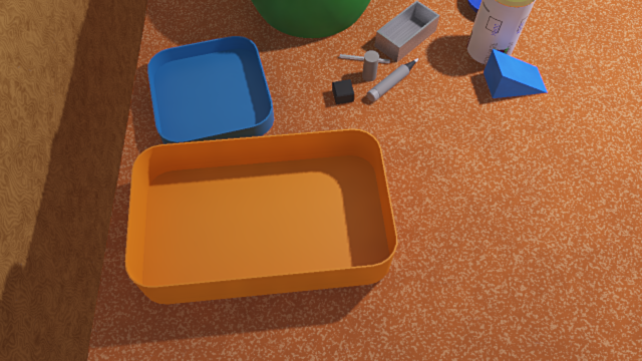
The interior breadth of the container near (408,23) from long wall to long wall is 39 mm.
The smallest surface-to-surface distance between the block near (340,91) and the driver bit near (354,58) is 51 mm.
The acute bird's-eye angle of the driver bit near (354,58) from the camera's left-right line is 8°.
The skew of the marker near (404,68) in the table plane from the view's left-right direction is 44°.
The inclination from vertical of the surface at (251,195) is 90°.
